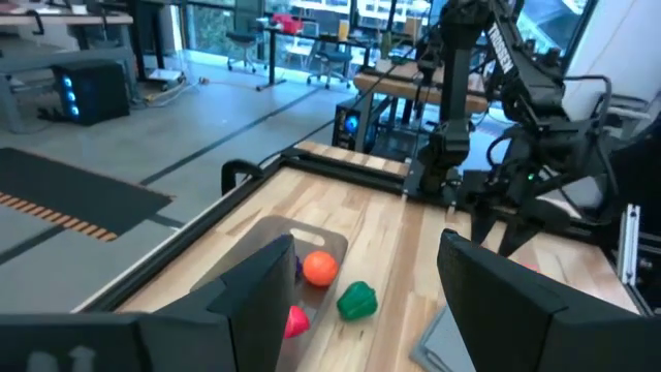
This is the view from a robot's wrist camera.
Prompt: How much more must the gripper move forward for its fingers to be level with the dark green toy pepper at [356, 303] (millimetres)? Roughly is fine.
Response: around 270 millimeters

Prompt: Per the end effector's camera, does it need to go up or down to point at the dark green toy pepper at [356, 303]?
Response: down

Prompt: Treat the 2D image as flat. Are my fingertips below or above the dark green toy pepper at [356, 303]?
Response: above

